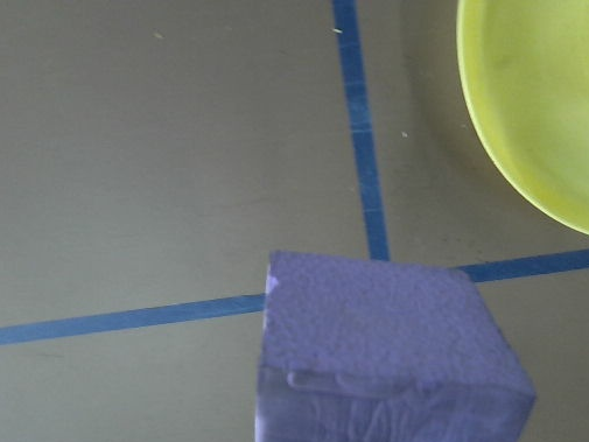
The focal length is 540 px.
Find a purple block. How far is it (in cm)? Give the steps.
Pixel: (394, 399)
Edge pixels: (257, 403), (521, 426)
Span in pixels = sqrt((521 - 257)^2 + (426 - 403)^2) = 265 px
Physical span ≈ 5.7 cm
Distance = focal length * physical span / span in pixels = 540 * 5.7 / 265 = 11.6 cm
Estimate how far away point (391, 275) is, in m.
0.153
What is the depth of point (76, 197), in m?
0.264
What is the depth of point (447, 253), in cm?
26.7
